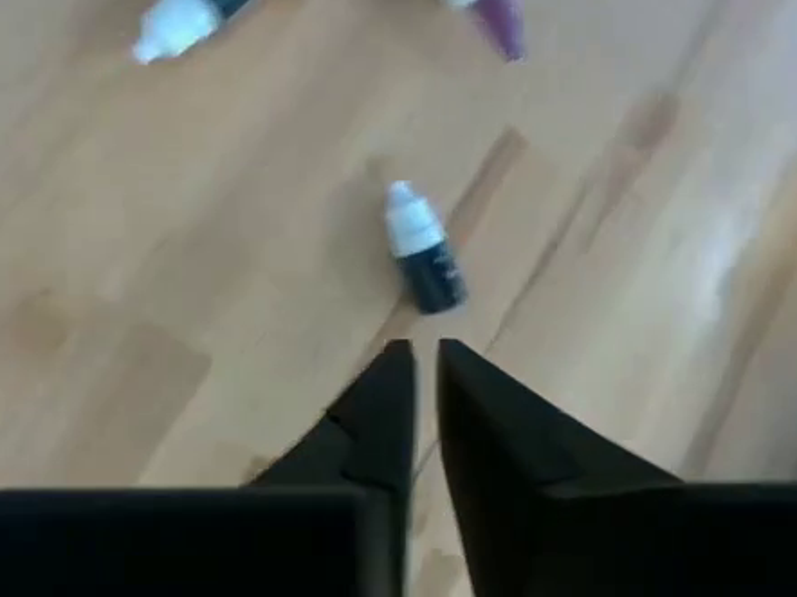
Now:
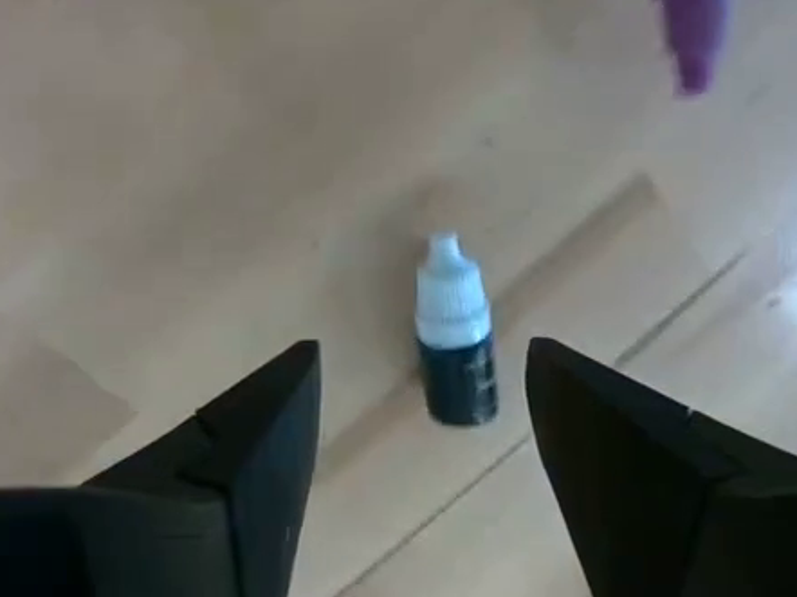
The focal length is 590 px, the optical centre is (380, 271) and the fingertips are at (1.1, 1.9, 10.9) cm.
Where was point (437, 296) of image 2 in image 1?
[400, 219]
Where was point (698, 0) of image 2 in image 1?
[495, 3]
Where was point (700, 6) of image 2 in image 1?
[498, 6]
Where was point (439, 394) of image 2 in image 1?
[420, 291]
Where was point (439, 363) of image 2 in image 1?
[413, 268]
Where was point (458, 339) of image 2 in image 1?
[423, 243]
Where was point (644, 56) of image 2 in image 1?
[478, 52]
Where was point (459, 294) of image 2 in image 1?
[415, 212]
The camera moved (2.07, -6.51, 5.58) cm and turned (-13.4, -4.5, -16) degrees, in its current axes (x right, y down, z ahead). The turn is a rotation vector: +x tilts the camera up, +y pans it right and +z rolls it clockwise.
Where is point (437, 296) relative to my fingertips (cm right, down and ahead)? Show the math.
Match in image 1: (400, 219)
Lens distortion: small
Without the rotation = (400, 219) rotated by (13.4, 4.5, 16) degrees = (483, 90)
Parallax in y = 90 - 296 = -206 px
Pixels from centre = 90 - 271 = -181 px
Depth = (focal length * move down - pixels from centre * move ahead) / parallax = (590 * (-6.51) - (-181) * 5.58) / (-206) = (-3840.9 - (-1009.98)) / (-206) = -2830.92 / (-206) = 13.7 cm
Right of the camera = (x - centre x) * depth / focal length = (437 - 380) * 13.7 / 590 = 1.3 cm
Down from the camera = (y - centre y) * depth / focal length = (296 - 271) * 13.7 / 590 = 0.6 cm
From the fingertips = (right, down, depth) - fingertips = (1.3, 0.6, 13.7) - (1.1, 1.9, 10.9) = (0.2, -1.3, 2.8) cm
Between the fingers? no
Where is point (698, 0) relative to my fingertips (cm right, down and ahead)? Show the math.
Match in image 1: (495, 3)
Lens distortion: small
Without the rotation = (495, 3) rotated by (13.4, 4.5, 16) degrees = (668, -135)
Parallax in y = -135 - 0 = -135 px
Pixels from centre = -135 - 271 = -406 px
Depth = (focal length * move down - pixels from centre * move ahead) / parallax = (590 * (-6.51) - (-406) * 5.58) / (-135) = (-3840.9 - (-2265.48)) / (-135) = -1575.42 / (-135) = 11.7 cm
Right of the camera = (x - centre x) * depth / focal length = (698 - 380) * 11.7 / 590 = 6.3 cm
Down from the camera = (y - centre y) * depth / focal length = (0 - 271) * 11.7 / 590 = -5.4 cm
From the fingertips = (right, down, depth) - fingertips = (6.3, -5.4, 11.7) - (1.1, 1.9, 10.9) = (5.2, -7.3, 0.8) cm
Between the fingers? no
